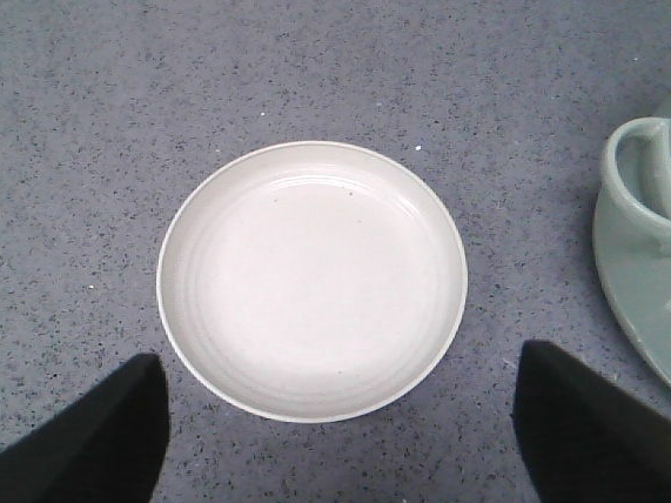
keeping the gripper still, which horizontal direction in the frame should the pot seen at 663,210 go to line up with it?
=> left
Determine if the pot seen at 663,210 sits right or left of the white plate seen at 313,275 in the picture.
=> right
